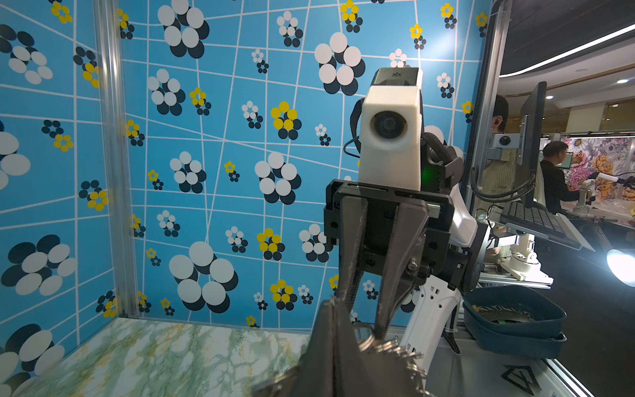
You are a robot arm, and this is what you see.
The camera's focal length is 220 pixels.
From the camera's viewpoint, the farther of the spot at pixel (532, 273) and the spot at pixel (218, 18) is the spot at pixel (532, 273).
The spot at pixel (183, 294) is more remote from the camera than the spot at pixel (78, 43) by 19.1 centimetres.
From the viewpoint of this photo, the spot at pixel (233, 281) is 70.8 centimetres away.
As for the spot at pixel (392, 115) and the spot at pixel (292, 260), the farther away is the spot at pixel (292, 260).
